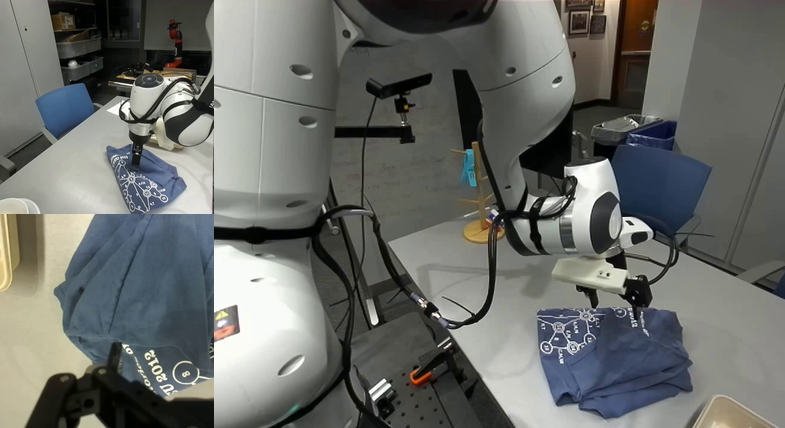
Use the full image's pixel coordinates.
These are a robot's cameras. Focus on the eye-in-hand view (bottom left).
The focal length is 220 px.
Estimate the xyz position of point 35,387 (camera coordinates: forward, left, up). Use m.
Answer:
(0.424, 0.130, -0.122)

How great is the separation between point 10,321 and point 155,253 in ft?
0.869

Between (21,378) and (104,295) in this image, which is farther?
(21,378)

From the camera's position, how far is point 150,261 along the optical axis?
223 mm

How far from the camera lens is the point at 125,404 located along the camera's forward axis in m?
0.090

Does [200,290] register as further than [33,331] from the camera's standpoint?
No

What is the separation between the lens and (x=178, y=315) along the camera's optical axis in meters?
0.215

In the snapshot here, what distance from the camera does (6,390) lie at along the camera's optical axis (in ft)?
1.504

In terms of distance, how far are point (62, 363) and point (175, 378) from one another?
0.207 metres

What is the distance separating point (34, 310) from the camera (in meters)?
0.349

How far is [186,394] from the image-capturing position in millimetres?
311

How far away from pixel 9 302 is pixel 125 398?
0.319 meters

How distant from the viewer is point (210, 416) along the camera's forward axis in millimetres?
81

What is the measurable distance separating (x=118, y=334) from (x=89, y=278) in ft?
0.244

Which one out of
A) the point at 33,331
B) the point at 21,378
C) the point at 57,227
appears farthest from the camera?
the point at 21,378

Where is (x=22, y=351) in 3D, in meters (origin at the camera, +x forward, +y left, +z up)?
(0.396, 0.142, -0.052)

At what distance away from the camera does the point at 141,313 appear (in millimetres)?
230

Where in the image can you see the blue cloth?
(160, 288)
